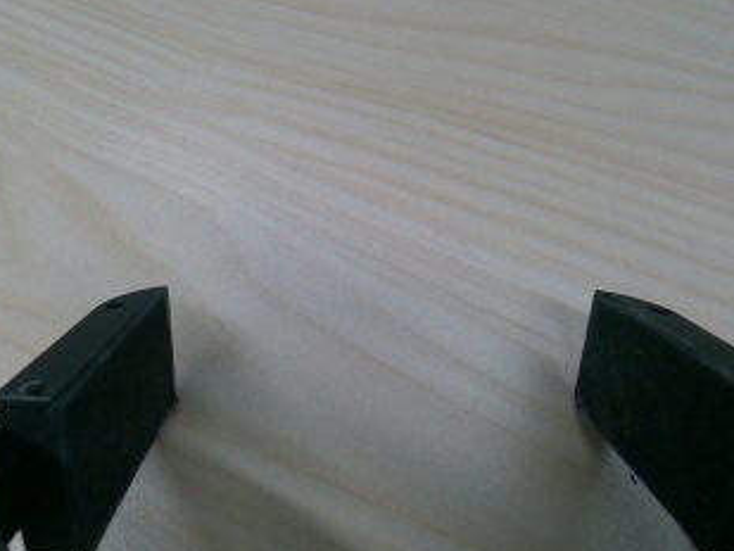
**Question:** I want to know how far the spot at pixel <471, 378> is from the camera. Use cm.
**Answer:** That's 10.5 cm.

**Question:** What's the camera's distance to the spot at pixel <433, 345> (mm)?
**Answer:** Looks like 108 mm.

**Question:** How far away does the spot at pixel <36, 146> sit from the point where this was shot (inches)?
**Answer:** Its depth is about 5.0 in.

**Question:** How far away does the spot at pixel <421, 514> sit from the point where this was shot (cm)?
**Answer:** I'd estimate 9.2 cm.

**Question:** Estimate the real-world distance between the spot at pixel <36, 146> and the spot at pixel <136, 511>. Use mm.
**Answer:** Roughly 96 mm in a straight line.

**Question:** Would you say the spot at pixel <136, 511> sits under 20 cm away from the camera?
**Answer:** Yes

